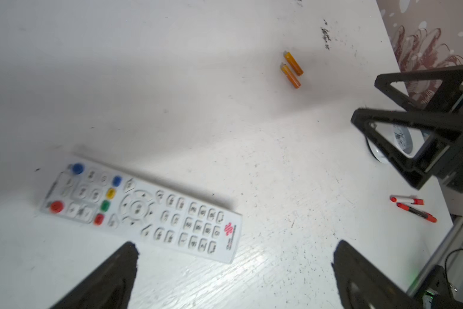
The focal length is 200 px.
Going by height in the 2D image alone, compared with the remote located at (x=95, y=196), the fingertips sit lower.
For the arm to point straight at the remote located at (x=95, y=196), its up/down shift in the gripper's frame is 36 mm down.
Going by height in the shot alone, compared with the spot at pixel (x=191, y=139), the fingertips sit lower.
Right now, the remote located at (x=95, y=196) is 146 mm from the gripper tips.
